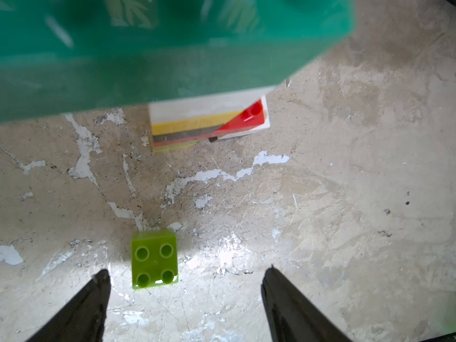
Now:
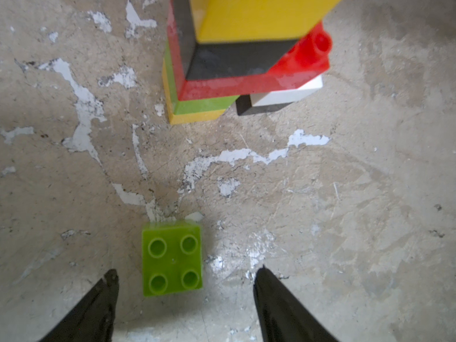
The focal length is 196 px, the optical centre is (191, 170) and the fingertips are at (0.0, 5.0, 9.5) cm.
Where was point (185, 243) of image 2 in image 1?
[163, 249]
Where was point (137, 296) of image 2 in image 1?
[129, 288]
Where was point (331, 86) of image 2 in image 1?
[292, 112]
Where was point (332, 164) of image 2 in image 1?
[292, 178]
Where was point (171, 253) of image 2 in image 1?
[153, 257]
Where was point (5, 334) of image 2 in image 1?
[31, 318]
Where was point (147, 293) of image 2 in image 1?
[135, 287]
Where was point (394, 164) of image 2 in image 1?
[348, 176]
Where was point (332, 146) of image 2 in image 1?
[292, 164]
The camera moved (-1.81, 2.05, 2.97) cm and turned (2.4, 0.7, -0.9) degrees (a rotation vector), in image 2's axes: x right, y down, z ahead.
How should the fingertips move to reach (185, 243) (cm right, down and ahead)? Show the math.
Match in image 1: (163, 249)
Lens distortion: small
Without the rotation = (163, 249) rotated by (-2.4, -0.7, 0.9) degrees = (159, 258)
Disparity in x = 159 − 185 = -26 px
Pixels from centre = 159 − 191 = -32 px
Depth = (focal length × move right − pixels from centre × move ahead) ÷ disparity = (196 × (-1.81) − (-32) × 2.97) ÷ (-26) = (-354.76 − (-95.04)) ÷ (-26) = -259.72 ÷ (-26) = 10.0 cm
Right of the camera ≈ -0.3 cm
Down from the camera ≈ 3.5 cm
From the fingertips = (right, down, depth) − fingertips = (-0.3, 3.5, 10.0) − (0.0, 5.0, 9.5) = (-0.3, -1.5, 0.5) cm
Between the fingers? maybe
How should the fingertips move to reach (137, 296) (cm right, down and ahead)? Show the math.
Match in image 1: (129, 288)
Lens distortion: small
Without the rotation = (129, 288) rotated by (-2.4, -0.7, 0.9) degrees = (123, 299)
Disparity in x = 123 − 137 = -14 px
Pixels from centre = 123 − 191 = -68 px
Depth = (focal length × move right − pixels from centre × move ahead) ÷ disparity = (196 × (-1.81) − (-68) × 2.97) ÷ (-14) = (-354.76 − (-201.96)) ÷ (-14) = -152.8 ÷ (-14) = 10.9 cm
Right of the camera ≈ -3.0 cm
Down from the camera ≈ 6.6 cm
From the fingertips = (right, down, depth) − fingertips = (-3.0, 6.6, 10.9) − (0.0, 5.0, 9.5) = (-3.0, 1.6, 1.4) cm
Between the fingers? no
